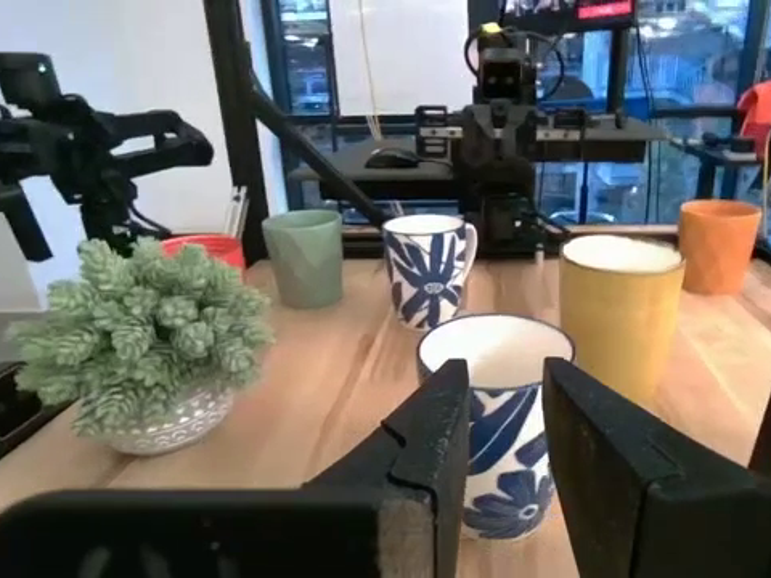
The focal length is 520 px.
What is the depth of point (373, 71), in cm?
316.9
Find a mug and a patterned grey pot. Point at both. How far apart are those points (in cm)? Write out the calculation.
Mug: pixel (503, 344), depth ≈ 31.0 cm
Patterned grey pot: pixel (175, 432), depth ≈ 34.3 cm
Difference across the image ≈ 22.2 cm
Depth difference = 34.3 − 31.0 = 3.3 cm
Distance = √(difference across the image² + depth difference²) = √(22.2² + 3.3²) = 22.4 cm
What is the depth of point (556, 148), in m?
0.568
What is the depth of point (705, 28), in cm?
334.4
